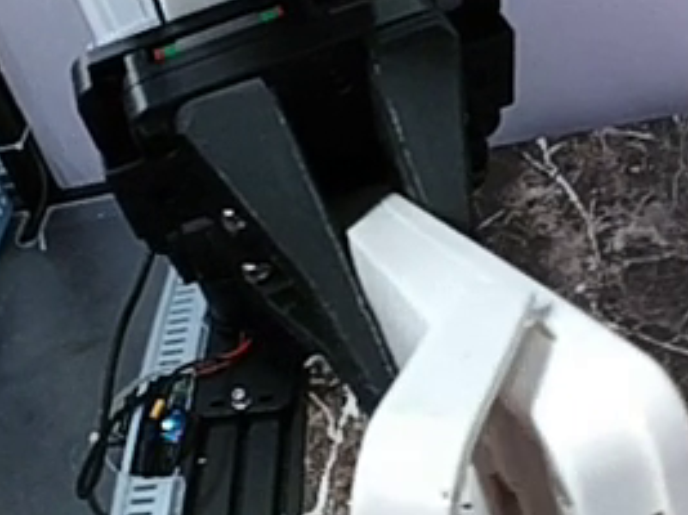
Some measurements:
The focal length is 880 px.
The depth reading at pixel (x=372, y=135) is 192 millimetres.
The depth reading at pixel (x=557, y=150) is 724 millimetres.
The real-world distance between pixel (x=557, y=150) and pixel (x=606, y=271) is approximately 151 millimetres.
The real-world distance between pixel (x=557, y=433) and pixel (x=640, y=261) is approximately 563 millimetres.
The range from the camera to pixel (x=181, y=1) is 195 millimetres.
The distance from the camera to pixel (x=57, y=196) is 854 millimetres.
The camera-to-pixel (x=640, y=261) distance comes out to 607 millimetres.
